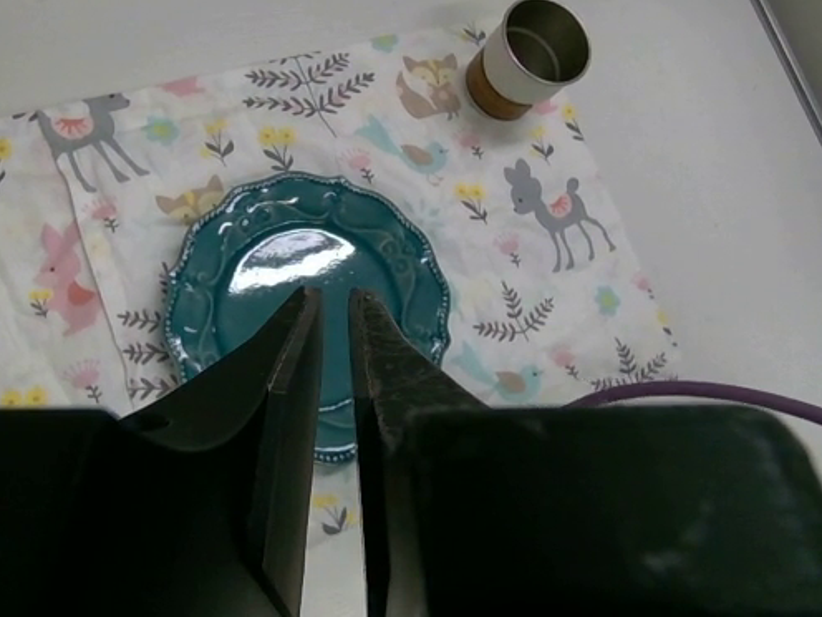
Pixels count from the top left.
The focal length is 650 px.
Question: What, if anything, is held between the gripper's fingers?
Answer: Nothing is held between the gripper's fingers.

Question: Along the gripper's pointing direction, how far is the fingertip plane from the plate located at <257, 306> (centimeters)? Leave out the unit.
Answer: 16.4

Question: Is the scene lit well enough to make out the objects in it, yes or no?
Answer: Yes

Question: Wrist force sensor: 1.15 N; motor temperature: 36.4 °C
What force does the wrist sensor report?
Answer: The wrist force sensor reports 1.15 N.

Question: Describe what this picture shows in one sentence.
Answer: A dark gripper is above a teal plate with a scalloped edge on a white cloth printed with animals and plants, with a metal cup with a brown base near the top.

